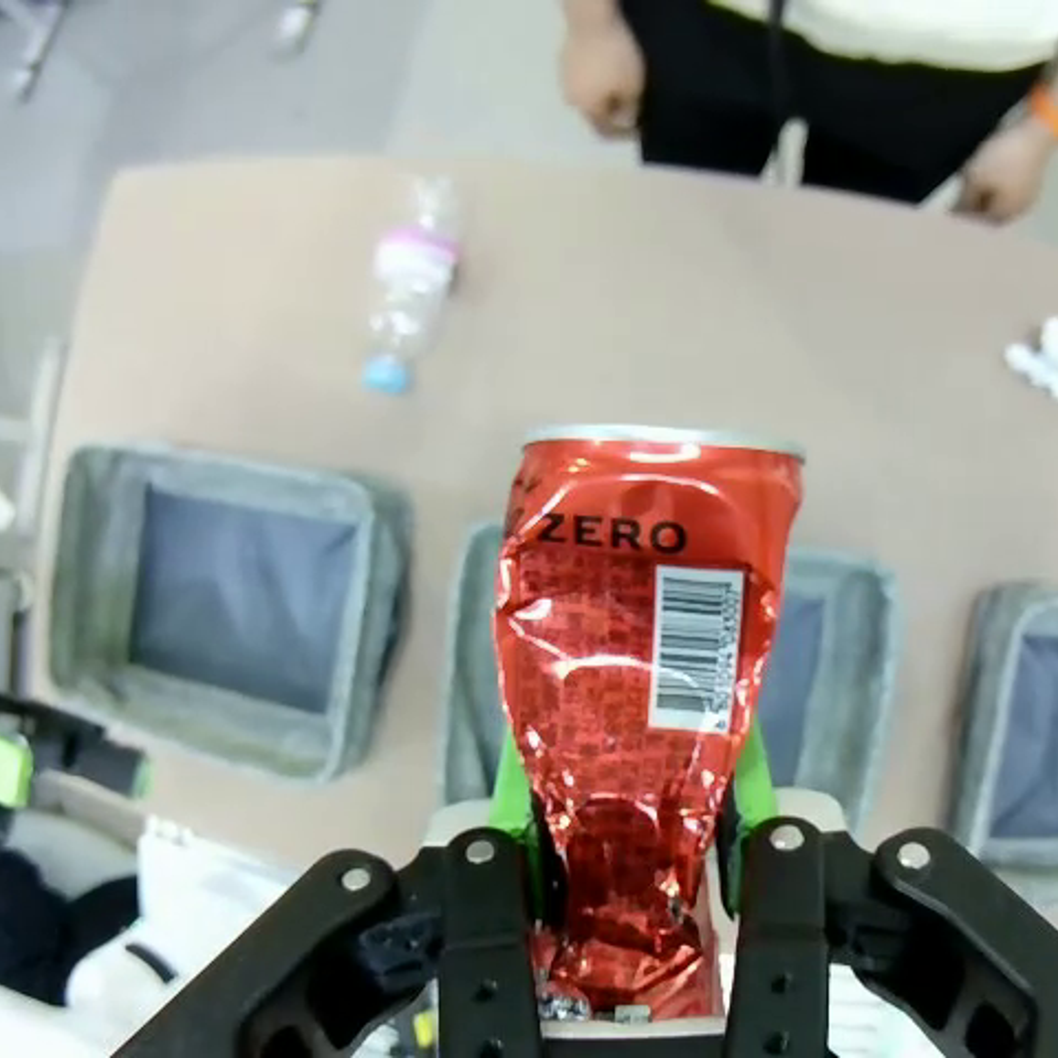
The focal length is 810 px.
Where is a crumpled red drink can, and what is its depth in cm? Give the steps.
Position in the image: (651, 706)
Endpoints: (504, 697), (743, 737)
Apparent size = sqrt((743 - 504)**2 + (737 - 697)**2) = 242 px
Real size ~ 3.6 cm
Depth = focal length * real size / apparent size = 810 * 3.6 / 242 = 12.0 cm
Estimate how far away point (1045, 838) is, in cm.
53.7
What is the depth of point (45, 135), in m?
1.74
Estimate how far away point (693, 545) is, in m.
0.11
